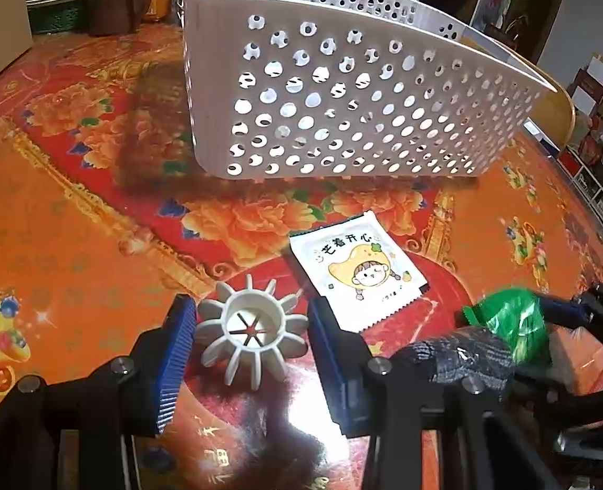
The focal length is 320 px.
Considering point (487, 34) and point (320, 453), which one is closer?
point (320, 453)

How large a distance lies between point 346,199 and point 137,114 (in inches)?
7.32

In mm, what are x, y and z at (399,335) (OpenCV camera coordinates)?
(56, 51, 172)

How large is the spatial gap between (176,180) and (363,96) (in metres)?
0.128

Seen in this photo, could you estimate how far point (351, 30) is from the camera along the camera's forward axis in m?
0.121

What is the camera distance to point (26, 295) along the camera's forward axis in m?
0.124

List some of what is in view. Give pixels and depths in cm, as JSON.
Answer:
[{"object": "white ribbed plastic wheel", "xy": [252, 336], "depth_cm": 11.1}]

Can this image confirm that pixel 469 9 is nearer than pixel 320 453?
No

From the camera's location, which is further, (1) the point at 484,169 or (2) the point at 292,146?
(1) the point at 484,169

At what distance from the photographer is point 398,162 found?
0.717ft

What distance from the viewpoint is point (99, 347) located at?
0.125 m

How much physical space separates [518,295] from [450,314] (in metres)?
0.050

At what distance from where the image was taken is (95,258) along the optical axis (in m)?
0.151

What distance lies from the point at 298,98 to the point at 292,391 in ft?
0.462

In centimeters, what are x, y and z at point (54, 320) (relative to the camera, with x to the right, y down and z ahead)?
(-12.0, 4.1, 12.4)

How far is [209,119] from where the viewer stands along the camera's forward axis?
0.506 feet

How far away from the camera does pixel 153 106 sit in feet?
0.796

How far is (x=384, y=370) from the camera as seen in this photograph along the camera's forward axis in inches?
3.16
